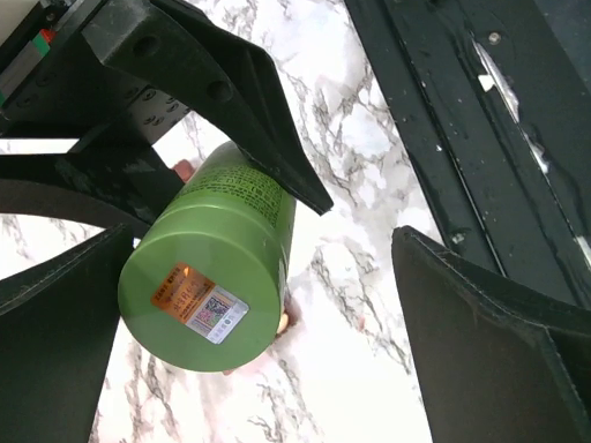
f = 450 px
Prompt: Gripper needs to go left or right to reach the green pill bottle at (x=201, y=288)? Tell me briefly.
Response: Left, that's it.

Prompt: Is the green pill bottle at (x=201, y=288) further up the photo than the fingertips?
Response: No.

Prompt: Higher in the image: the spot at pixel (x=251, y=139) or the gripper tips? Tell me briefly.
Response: The spot at pixel (x=251, y=139) is higher in the image.

